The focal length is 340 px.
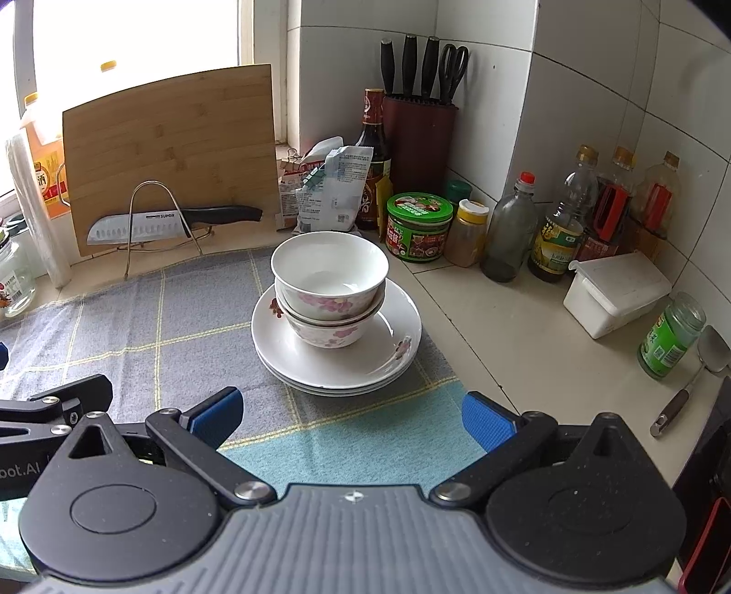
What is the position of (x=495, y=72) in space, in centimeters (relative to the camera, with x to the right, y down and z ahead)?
(21.2, -36.3, 38.6)

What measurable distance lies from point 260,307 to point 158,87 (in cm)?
38.7

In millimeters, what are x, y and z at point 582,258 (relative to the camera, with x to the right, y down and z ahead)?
(386, -93, 480)

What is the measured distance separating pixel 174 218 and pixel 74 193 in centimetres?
19.1

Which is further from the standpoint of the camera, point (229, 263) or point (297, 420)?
point (229, 263)

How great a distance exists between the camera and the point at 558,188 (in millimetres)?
467

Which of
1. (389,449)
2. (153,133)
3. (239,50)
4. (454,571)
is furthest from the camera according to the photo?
(239,50)

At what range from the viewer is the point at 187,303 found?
1.412ft

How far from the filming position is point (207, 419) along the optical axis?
0.336 ft

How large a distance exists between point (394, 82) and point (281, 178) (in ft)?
0.88

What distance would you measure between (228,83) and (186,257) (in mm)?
288

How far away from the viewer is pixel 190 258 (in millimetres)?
487

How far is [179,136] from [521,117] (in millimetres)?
501

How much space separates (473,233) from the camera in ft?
1.60

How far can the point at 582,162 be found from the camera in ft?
1.28

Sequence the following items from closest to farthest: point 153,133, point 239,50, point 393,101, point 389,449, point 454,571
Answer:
point 454,571 → point 389,449 → point 153,133 → point 393,101 → point 239,50

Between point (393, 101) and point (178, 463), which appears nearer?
point (178, 463)

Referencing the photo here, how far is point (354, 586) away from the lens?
33 millimetres

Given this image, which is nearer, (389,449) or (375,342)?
(389,449)

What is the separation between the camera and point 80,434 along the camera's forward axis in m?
0.06

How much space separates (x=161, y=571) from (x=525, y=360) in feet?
1.42

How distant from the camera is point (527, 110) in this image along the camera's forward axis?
0.38 meters

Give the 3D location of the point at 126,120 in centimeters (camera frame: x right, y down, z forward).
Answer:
(-34.7, -29.3, 36.8)
